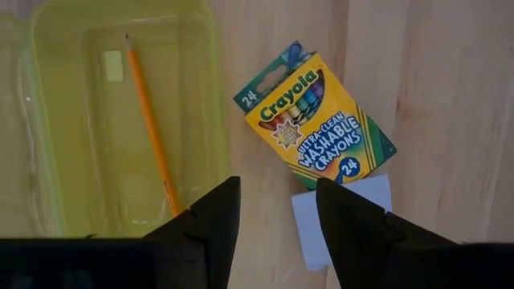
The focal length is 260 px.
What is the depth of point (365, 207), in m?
0.077
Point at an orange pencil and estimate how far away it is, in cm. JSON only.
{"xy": [161, 161], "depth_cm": 22.7}
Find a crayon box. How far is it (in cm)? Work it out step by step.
Location: (306, 116)
Edges: (266, 68), (357, 178)
Size in the image = √((357 - 266)² + (178 - 68)²) = 143 px
Physical size ≈ 11.6 cm
Distance from the camera = focal length · physical size / size in the image = 260 · 11.6 / 143 = 21.1 cm
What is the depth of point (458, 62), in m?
0.211
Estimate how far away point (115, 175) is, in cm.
23.3
